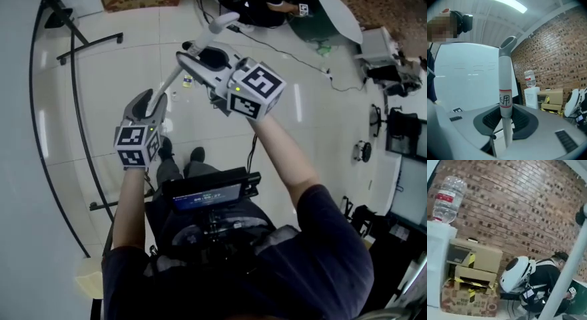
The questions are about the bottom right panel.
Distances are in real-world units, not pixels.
how far apart point (584, 292) and point (579, 301)
I'd say 19 cm.

how far apart point (549, 242) and point (509, 303)
I'd say 113 cm.

how far apart point (540, 201) and point (555, 215)
I'd say 32 cm.

Seen from the camera, which is farther off, point (584, 172) or point (579, 301)?
Point (584, 172) is more distant.

How far away from the viewer does point (555, 215) sit?
151 cm, roughly.

